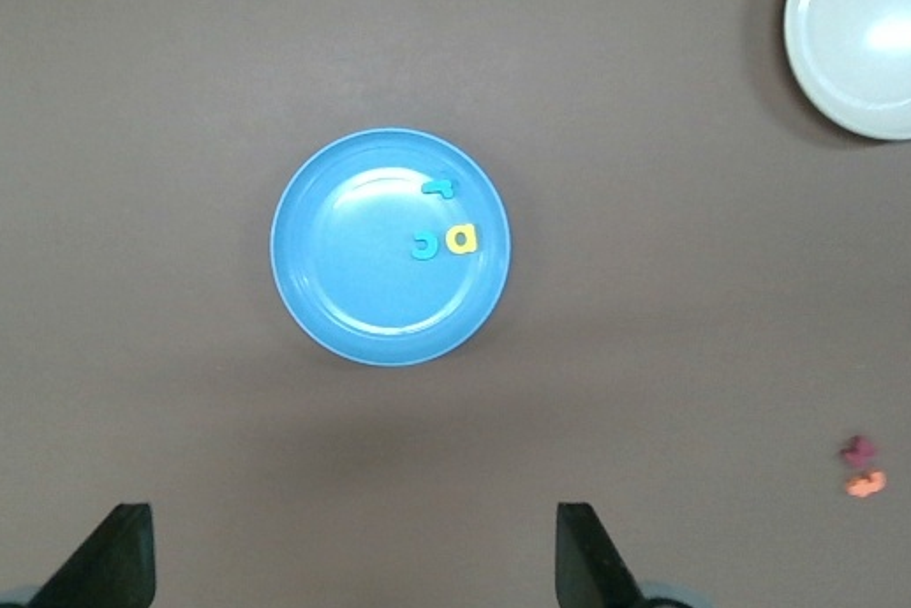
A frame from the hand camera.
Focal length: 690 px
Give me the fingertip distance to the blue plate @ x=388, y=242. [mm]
approx 428 millimetres
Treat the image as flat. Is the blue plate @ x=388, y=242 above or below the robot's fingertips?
above
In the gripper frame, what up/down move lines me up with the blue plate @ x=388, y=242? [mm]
40 millimetres up
